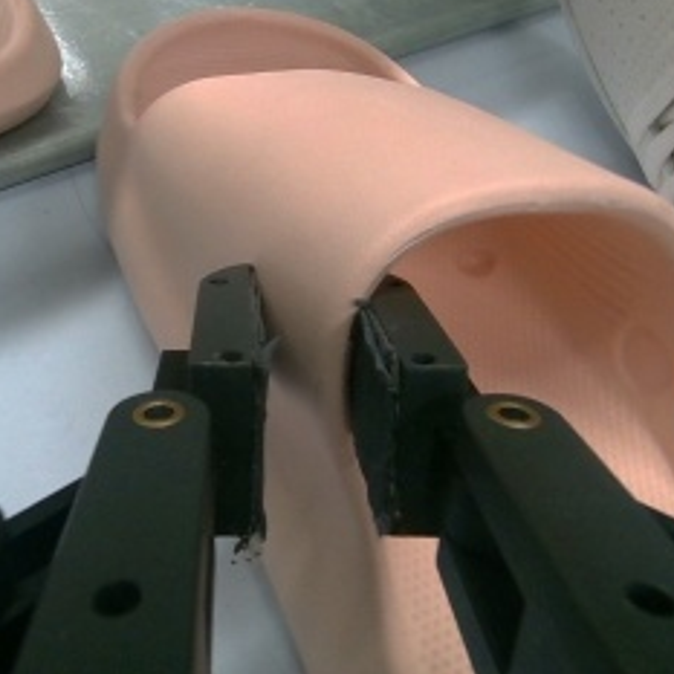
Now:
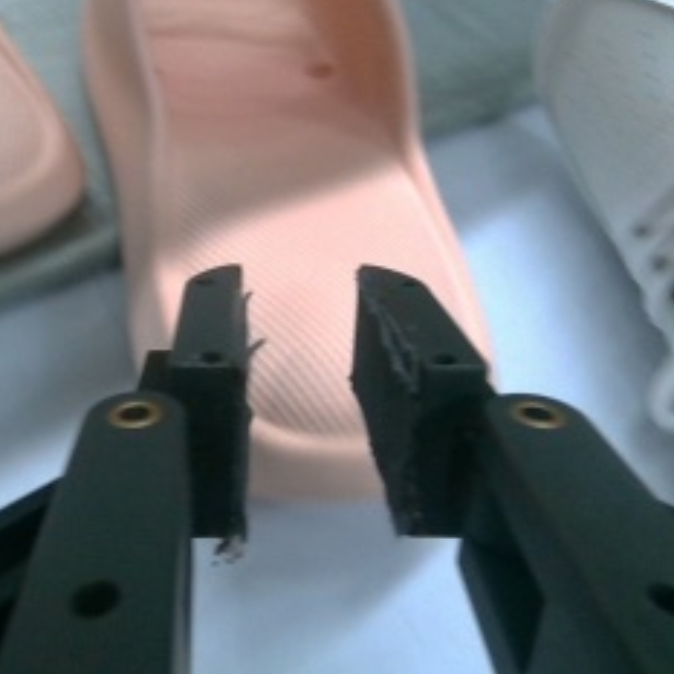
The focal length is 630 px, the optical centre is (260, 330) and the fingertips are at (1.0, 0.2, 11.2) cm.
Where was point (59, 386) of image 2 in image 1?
[37, 279]
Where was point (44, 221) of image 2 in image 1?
[14, 109]
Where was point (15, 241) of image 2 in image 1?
out of view
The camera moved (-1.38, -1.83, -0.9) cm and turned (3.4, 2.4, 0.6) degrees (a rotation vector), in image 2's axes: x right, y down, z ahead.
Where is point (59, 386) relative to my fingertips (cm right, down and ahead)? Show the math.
In image 1: (37, 279)
Lens distortion: small
With the camera's turn undone = (37, 279) rotated by (-3.4, -2.4, -0.6) degrees = (7, 318)
Parallax in y = 318 - 386 = -68 px
Pixels from centre = 318 - 330 = -12 px
Depth = (focal length * move down - pixels from centre * move ahead) / parallax = (630 * (-1.83) - (-12) * (-0.9)) / (-68) = (-1152.9 - 10.8) / (-68) = -1163.7 / (-68) = 17.1 cm
Right of the camera = (x - centre x) * depth / focal length = (59 - 260) * 17.1 / 630 = -5.5 cm
Down from the camera = (y - centre y) * depth / focal length = (386 - 330) * 17.1 / 630 = 1.5 cm
Offset = (right, down, depth) - fingertips = (-5.5, 1.5, 17.1) - (1.0, 0.2, 11.2) = (-6.5, 1.3, 5.9) cm
Between the fingers? no
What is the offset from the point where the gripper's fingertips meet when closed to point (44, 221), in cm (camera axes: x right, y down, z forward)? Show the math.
In image 1: (14, 109)
Lens distortion: small
With the camera's turn undone = (14, 109) rotated by (-3.4, -2.4, -0.6) degrees = (-14, 149)
Parallax in y = 149 - 221 = -72 px
Pixels from centre = 149 - 330 = -181 px
Depth = (focal length * move down - pixels from centre * move ahead) / parallax = (630 * (-1.83) - (-181) * (-0.9)) / (-72) = (-1152.9 - 162.9) / (-72) = -1315.8 / (-72) = 18.3 cm
Right of the camera = (x - centre x) * depth / focal length = (44 - 260) * 18.3 / 630 = -6.3 cm
Down from the camera = (y - centre y) * depth / focal length = (221 - 330) * 18.3 / 630 = -3.2 cm
Offset = (right, down, depth) - fingertips = (-6.3, -3.2, 18.3) - (1.0, 0.2, 11.2) = (-7.3, -3.4, 7.1) cm
Between the fingers? no
